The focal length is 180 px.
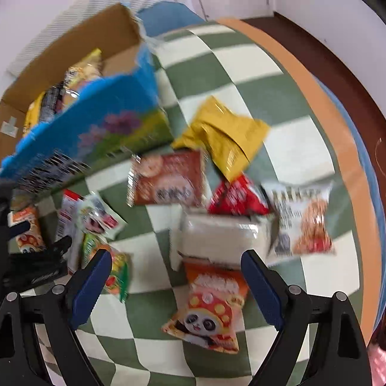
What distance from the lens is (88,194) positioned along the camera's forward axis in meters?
0.234

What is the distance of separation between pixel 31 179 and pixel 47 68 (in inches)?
9.38

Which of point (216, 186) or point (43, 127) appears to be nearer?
point (43, 127)

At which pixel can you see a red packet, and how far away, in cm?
(236, 195), 19.7 cm

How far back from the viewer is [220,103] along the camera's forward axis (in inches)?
8.39

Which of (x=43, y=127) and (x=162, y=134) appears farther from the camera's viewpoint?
(x=162, y=134)

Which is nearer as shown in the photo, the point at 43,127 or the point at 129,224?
the point at 43,127

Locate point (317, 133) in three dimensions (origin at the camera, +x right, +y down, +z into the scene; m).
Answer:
(0.168, -0.080, 0.194)

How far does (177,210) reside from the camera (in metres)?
0.216

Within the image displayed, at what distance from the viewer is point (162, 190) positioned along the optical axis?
22.0 cm

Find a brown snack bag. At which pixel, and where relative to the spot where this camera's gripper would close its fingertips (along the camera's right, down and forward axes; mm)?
[168,177], offset (-18, -60, 93)

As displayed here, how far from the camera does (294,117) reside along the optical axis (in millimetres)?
203

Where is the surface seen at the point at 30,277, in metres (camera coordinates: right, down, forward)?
(-0.158, 0.083, 0.112)

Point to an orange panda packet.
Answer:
[213,309]

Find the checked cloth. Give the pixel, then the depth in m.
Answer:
(236, 89), 0.223 m

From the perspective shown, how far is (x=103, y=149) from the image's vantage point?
19.2 centimetres

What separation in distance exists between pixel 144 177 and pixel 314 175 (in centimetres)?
21.6

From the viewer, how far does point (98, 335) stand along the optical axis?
0.225 m

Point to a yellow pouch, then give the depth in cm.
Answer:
(224, 133), 19.5 cm

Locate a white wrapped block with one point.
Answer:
(222, 234)

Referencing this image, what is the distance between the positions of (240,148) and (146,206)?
13.1cm

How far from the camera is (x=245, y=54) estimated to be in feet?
0.749

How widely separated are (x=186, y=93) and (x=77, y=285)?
258 millimetres
